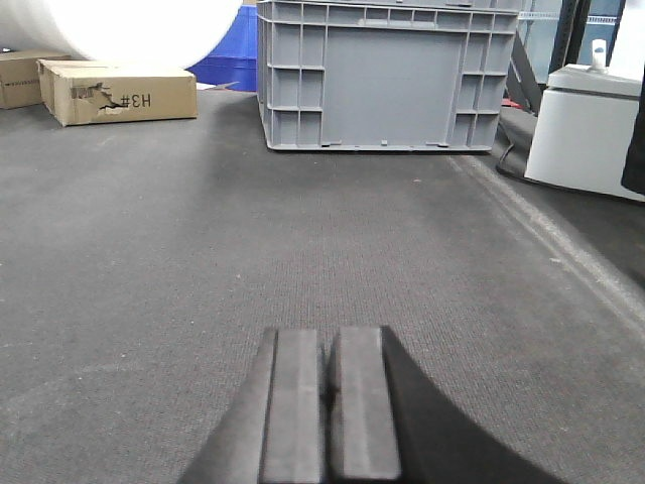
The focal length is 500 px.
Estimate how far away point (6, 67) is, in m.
0.967
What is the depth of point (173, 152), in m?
0.781
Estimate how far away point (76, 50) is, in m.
1.048
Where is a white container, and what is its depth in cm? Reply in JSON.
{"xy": [590, 108], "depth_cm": 64.2}
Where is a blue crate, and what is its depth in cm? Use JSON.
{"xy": [232, 63], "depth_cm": 154.6}
